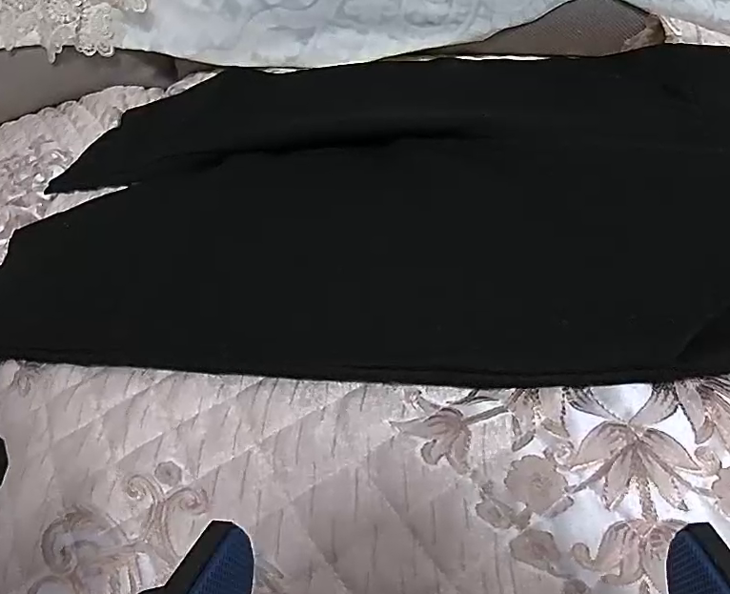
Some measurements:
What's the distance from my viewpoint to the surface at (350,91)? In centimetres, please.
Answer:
About 46.0 centimetres
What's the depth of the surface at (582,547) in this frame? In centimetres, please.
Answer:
About 17.2 centimetres
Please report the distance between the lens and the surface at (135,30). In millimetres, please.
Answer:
About 599 millimetres
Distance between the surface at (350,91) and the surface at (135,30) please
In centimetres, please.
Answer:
About 32.7 centimetres
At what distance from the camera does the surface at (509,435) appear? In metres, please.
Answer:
About 0.211 metres
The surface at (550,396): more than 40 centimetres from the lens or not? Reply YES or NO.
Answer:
NO
